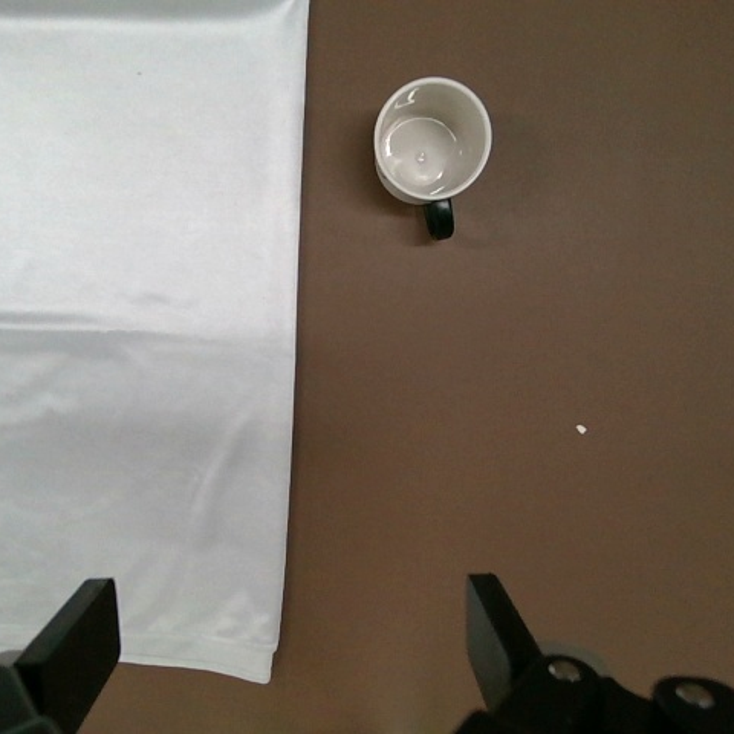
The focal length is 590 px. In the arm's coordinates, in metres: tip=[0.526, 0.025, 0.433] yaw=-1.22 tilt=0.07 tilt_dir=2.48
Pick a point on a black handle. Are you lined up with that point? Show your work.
Black handle: at (439, 214)
Going straight down, the gripper lands at: (343, 362)
Offset right in the picture ≈ 0.087 m
Offset up in the picture ≈ 0.138 m
Picture right, in the arm's axes = (cos(yaw), sin(yaw)) = (cos(-1.22), sin(-1.22)) = (0.344, -0.939)
Picture up, in the arm's axes = (-sin(yaw), cos(yaw)) = (0.939, 0.344)
Move = offset right × picture right + offset up × picture up = 0.087 × (0.344, -0.939) + 0.138 × (0.939, 0.344) = (0.160, -0.034) m
Goal = tip + move = (0.526, 0.025) + (0.160, -0.034) = (0.686, -0.009) m
Length of the move = √(0.160² + (-0.034)²) = 0.164 m
Lined up (within 0.02 m)? 0.164 ≥ 0.02, so no
